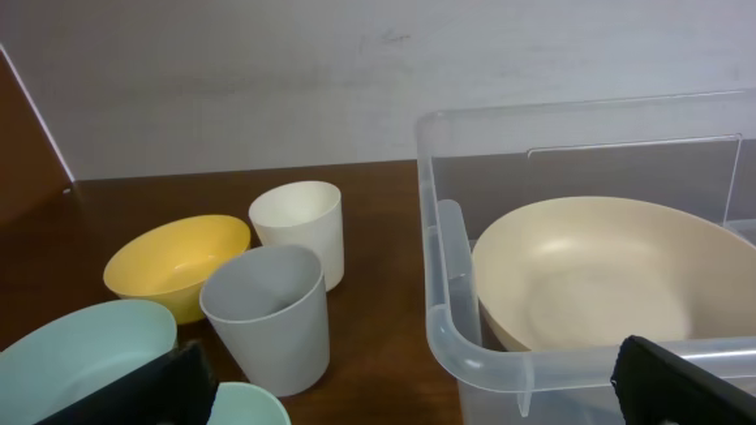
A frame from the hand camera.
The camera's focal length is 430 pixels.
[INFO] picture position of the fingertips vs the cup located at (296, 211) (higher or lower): lower
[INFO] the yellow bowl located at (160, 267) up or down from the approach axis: down
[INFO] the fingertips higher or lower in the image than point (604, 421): higher
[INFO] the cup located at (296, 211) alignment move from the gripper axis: 109 millimetres to the left, 94 millimetres down
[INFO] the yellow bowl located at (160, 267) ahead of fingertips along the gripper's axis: 264 millimetres
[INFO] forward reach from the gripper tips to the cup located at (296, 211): 268 millimetres
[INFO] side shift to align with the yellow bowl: 246 millimetres to the left
